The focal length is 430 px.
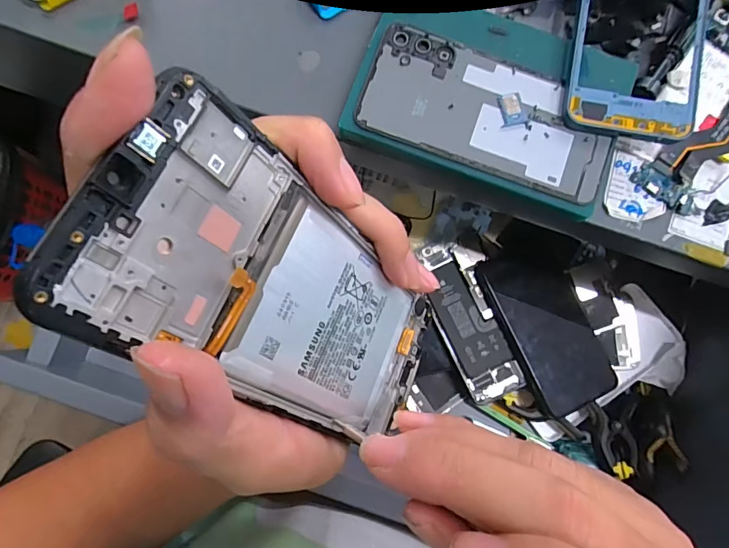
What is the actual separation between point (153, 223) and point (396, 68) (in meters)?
0.210

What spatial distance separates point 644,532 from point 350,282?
0.120 m

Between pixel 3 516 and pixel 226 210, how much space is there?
239 millimetres

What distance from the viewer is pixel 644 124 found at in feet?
0.858

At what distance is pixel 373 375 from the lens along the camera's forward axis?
0.595 ft

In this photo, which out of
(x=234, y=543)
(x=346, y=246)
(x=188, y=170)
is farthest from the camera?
(x=234, y=543)

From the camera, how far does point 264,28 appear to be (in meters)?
0.292

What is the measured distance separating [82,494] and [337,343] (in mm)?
177

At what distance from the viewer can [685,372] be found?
0.405m

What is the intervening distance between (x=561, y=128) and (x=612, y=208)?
0.207 ft

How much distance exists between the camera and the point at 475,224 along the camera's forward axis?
0.425m

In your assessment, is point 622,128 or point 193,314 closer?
point 193,314

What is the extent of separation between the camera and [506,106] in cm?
26.8

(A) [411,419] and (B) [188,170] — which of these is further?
(A) [411,419]

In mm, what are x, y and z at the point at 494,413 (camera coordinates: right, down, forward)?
(120, 129, 401)

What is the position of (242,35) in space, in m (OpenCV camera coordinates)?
(-0.082, -0.160, 0.291)

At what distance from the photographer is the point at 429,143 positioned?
0.266 metres

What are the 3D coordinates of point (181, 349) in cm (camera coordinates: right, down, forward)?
(-4.3, 1.8, 10.1)

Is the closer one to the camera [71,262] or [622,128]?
[71,262]

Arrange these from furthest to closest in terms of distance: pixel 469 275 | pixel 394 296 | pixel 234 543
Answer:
pixel 469 275, pixel 234 543, pixel 394 296

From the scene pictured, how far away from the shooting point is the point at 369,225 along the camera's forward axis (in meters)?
0.167

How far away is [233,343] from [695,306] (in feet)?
1.513

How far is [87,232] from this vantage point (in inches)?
3.87
